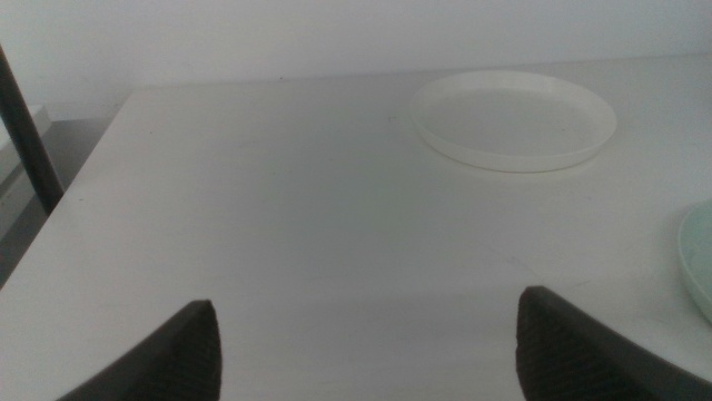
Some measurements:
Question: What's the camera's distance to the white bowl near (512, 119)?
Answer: 511 mm.

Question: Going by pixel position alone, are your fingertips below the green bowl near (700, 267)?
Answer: Yes.

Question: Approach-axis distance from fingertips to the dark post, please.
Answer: 279 mm.

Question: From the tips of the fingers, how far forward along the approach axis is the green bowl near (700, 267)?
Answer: 190 mm.

